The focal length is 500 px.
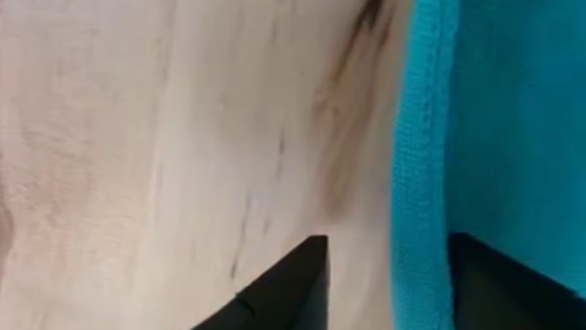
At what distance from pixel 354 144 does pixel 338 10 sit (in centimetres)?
2.8

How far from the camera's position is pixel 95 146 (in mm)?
120

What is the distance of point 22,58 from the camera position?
114mm

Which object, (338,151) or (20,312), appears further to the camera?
(20,312)

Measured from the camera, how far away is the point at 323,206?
11.4cm

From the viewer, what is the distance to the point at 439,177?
0.099 metres

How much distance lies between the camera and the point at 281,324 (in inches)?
2.58

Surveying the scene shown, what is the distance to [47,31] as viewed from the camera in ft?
0.362

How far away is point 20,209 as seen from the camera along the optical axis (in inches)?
5.26

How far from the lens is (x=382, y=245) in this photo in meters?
0.115

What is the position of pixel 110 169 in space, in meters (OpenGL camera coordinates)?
(-0.042, -0.001, -0.122)

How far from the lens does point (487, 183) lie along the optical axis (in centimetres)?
10.2

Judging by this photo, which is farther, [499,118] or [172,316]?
[172,316]

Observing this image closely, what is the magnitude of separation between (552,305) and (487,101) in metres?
0.043

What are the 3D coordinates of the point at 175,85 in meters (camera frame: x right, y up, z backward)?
(-0.024, 0.017, -0.109)

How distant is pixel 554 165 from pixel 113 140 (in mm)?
96

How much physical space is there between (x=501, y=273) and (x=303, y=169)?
0.157 feet

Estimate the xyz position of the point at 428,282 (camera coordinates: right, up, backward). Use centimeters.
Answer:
(3.0, -2.6, -10.8)

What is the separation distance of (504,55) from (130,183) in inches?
3.44

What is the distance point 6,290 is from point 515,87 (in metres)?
0.143

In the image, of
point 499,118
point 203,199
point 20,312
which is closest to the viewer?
point 499,118

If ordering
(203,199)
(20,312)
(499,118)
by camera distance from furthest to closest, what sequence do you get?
(20,312) → (203,199) → (499,118)
